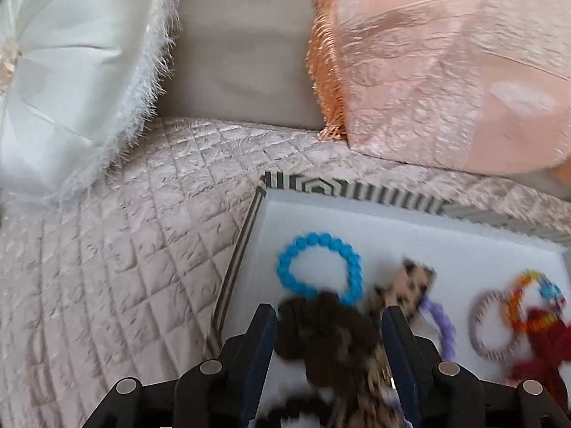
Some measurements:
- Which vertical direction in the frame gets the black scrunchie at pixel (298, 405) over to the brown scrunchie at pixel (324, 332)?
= up
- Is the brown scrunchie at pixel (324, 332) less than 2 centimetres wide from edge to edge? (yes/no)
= no
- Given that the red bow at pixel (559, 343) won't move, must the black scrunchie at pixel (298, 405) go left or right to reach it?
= right
